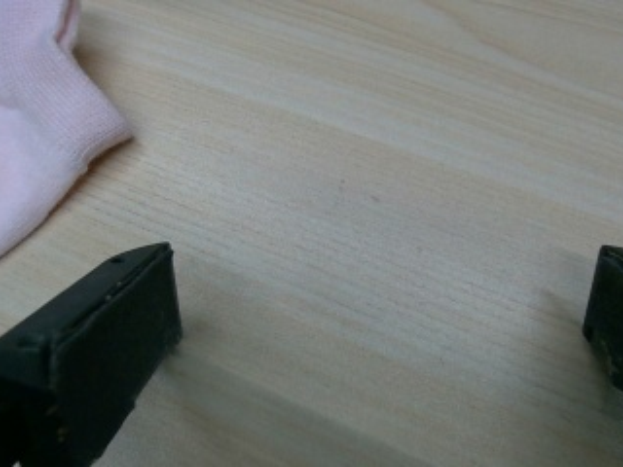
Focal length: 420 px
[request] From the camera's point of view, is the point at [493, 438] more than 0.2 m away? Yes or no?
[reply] No
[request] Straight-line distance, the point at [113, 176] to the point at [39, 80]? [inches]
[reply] 1.3 in
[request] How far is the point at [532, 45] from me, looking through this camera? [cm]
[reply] 13.9 cm
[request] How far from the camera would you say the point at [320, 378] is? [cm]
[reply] 9.5 cm
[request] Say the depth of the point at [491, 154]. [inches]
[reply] 4.7 in
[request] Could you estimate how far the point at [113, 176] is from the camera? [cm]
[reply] 12.3 cm
